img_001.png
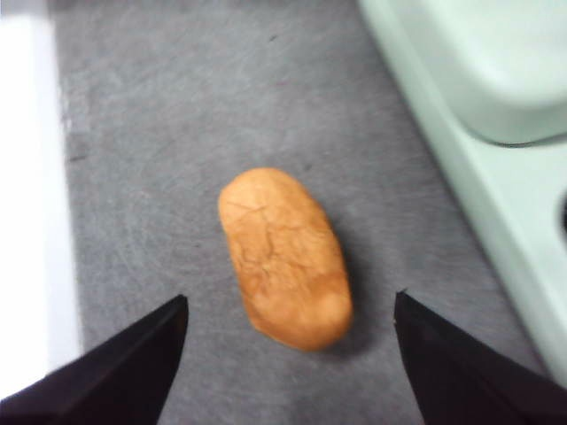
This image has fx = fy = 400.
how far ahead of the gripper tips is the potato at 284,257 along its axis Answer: Roughly 2.1 in
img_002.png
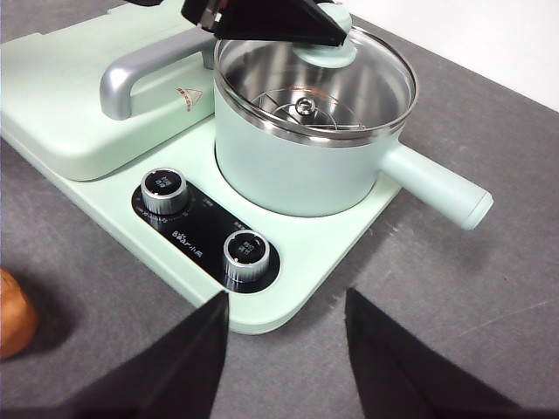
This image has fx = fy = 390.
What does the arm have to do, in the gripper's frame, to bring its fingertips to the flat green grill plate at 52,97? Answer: 7.6 in left, 1.6 in up, 9.1 in forward
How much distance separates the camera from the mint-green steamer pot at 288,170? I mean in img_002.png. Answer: Roughly 11.2 in
